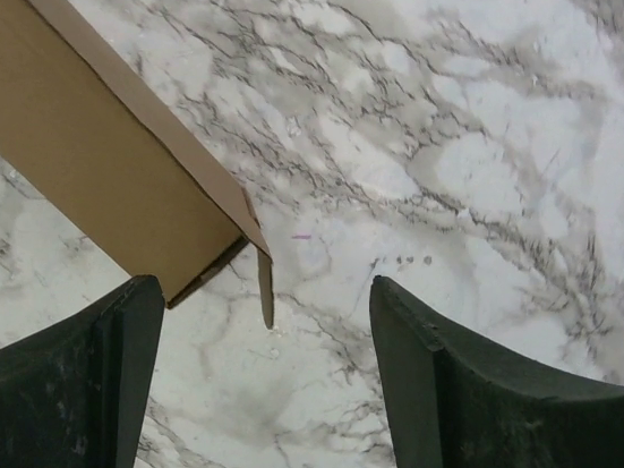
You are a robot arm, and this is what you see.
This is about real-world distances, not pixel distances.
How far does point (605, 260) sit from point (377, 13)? approximately 0.227 meters
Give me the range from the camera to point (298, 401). approximately 0.324 meters
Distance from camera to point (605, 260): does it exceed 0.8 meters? nope
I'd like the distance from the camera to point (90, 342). approximately 0.092 meters
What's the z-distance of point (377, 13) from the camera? approximately 0.276 meters
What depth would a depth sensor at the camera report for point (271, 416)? approximately 0.322 meters
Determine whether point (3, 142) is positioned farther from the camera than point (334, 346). nope
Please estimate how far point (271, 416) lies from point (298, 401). approximately 0.020 meters
